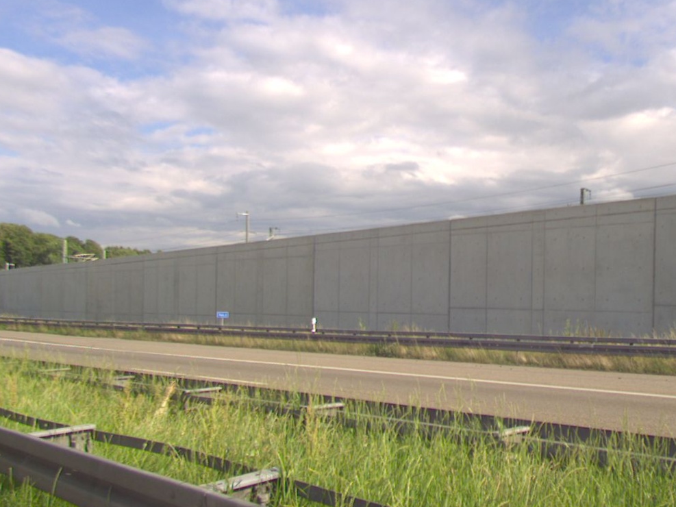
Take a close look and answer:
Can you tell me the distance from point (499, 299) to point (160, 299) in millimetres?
30096

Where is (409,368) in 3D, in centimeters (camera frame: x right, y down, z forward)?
(211, 330, 2003)

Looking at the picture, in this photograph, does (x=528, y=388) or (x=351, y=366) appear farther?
(x=351, y=366)

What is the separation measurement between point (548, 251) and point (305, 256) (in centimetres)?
1610

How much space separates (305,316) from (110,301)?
968 inches

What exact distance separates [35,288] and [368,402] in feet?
213

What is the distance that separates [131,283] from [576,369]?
42.7 m

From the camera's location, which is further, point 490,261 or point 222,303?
point 222,303

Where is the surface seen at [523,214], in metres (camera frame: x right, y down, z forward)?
(7.89, -1.66, 28.34)

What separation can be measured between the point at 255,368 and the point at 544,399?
10198 mm

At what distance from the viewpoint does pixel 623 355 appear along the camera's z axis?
18299 millimetres

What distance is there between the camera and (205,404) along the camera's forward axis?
22.9 feet

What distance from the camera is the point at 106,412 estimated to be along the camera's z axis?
7.23 metres

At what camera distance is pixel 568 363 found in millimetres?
19564

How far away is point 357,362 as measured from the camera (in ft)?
76.7

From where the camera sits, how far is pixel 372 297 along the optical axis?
3519 cm

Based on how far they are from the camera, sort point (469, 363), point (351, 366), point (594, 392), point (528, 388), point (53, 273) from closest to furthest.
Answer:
point (594, 392) < point (528, 388) < point (351, 366) < point (469, 363) < point (53, 273)

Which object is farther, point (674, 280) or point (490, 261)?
point (490, 261)

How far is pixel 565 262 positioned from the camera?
2666 centimetres

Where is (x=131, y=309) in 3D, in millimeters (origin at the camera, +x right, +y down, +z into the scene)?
(-15395, 4220, 55377)

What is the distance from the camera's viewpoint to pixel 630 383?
14.7 meters

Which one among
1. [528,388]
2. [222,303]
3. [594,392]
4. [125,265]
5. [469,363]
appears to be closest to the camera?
[594,392]

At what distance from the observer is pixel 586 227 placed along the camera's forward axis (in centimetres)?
2606
